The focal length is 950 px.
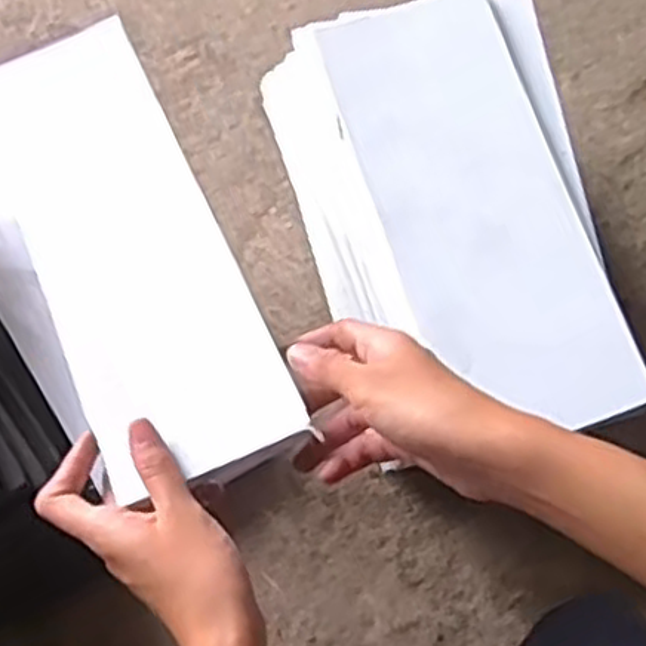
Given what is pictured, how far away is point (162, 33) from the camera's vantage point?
2.583ft

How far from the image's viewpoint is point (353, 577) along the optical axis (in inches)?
24.77

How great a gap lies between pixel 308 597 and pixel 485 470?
0.279m

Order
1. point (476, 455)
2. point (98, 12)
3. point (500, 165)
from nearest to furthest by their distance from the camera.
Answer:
point (476, 455)
point (500, 165)
point (98, 12)

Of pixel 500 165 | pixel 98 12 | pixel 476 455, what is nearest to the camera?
pixel 476 455

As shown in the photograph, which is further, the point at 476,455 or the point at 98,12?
the point at 98,12

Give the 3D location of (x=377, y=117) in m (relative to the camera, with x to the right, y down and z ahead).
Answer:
(0.033, -0.119, 0.591)

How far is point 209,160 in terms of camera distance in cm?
74.6

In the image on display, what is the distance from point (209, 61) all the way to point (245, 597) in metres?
0.492

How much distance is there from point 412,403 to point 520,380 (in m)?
0.154

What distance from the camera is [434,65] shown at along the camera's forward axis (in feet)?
1.988

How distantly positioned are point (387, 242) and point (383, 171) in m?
0.043

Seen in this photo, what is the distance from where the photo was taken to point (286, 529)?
2.107 ft

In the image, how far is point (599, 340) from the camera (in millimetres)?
553

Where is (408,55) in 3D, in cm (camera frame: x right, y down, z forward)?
(5.3, -15.9, 60.7)

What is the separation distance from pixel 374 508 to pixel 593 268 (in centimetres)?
21.6

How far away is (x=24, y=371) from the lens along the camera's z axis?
0.626 m

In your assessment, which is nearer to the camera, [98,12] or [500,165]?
[500,165]

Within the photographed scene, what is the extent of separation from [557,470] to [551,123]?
0.966 ft

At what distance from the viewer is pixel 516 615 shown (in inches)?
24.48

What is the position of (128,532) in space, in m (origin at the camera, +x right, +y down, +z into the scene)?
(-0.087, 0.094, 0.421)

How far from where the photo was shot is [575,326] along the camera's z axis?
0.556m
